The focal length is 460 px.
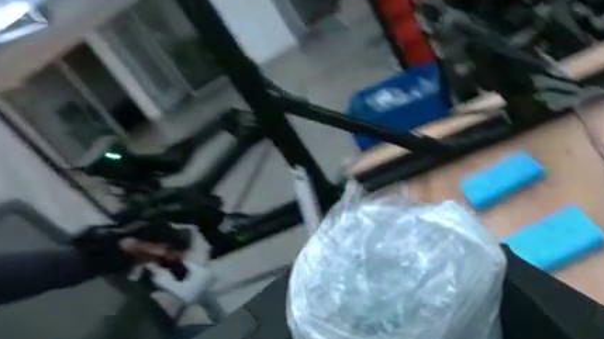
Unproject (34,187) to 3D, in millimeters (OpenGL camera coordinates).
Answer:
(-1204, -87, -2214)

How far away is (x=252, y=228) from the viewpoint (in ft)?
2.984

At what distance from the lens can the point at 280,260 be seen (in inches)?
101.46

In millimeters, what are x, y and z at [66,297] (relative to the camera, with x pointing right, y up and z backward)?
(-640, -353, -1314)

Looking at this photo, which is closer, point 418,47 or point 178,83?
point 418,47

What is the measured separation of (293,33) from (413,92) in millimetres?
3208

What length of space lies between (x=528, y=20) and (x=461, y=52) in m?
0.087

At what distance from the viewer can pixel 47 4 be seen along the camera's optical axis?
15.872ft

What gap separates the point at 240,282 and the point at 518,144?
2193mm

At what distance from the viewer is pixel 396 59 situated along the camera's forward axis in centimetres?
284.9

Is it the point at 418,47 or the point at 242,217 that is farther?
the point at 418,47

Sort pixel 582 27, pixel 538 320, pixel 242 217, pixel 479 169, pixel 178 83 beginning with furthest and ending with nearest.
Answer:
pixel 178 83 → pixel 242 217 → pixel 479 169 → pixel 582 27 → pixel 538 320

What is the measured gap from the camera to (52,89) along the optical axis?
4768 millimetres

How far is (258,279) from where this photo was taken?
2.547 meters

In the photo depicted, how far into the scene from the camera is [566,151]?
59.4cm

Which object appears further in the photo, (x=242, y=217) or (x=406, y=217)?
(x=242, y=217)

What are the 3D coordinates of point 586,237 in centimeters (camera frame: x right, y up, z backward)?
(29.5, -7.0, -44.1)

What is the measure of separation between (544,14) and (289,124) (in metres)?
0.405

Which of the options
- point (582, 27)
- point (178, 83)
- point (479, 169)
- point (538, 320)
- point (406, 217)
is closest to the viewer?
point (538, 320)

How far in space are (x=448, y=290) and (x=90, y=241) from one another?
781mm

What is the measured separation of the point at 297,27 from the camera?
525.9 centimetres

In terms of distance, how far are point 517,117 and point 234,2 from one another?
4964 millimetres

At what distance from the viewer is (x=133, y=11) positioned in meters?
4.990
